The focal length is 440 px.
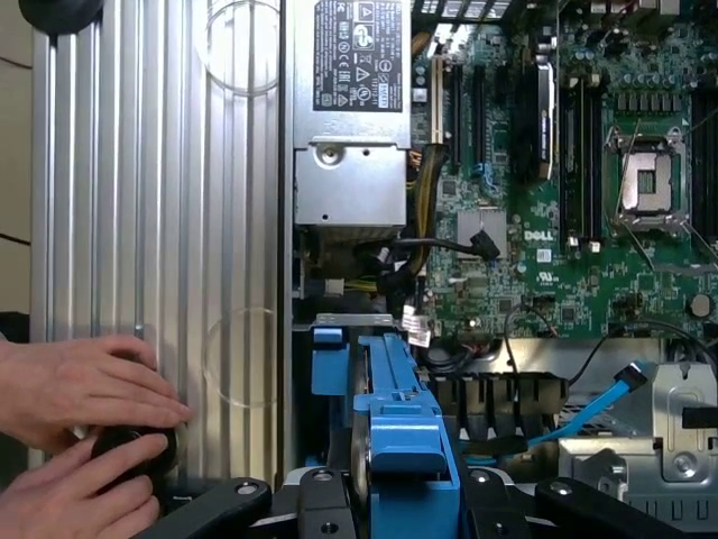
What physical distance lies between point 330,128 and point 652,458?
0.326m

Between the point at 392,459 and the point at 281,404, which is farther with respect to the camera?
the point at 281,404

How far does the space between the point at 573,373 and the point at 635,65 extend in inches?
11.49

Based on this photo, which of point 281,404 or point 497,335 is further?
point 497,335

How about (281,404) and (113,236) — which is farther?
(113,236)

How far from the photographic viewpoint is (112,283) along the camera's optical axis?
41.3cm

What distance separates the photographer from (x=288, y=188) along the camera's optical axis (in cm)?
24.5

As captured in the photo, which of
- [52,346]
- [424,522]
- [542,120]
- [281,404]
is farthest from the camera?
[52,346]

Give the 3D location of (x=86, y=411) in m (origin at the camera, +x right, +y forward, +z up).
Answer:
(-0.215, 0.346, -0.108)

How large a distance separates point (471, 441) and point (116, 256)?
355mm

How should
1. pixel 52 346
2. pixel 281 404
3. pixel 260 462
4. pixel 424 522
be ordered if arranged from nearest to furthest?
pixel 424 522 < pixel 281 404 < pixel 52 346 < pixel 260 462

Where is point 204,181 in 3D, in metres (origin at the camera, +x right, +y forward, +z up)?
(-0.145, 0.416, 0.088)

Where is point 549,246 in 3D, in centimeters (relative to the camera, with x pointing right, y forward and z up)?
(17.5, 40.3, 2.6)

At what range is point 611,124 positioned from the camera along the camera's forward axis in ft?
1.323

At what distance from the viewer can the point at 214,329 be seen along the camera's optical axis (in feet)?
1.364

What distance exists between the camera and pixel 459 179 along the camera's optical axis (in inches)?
15.77

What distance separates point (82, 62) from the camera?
412 millimetres

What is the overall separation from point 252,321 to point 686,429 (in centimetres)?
36.0

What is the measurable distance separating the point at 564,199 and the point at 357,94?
244 mm

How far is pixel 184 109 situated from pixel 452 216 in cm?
27.1

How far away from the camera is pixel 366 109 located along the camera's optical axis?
0.248 meters

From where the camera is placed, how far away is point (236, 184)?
417 mm

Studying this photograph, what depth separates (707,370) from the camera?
0.323m
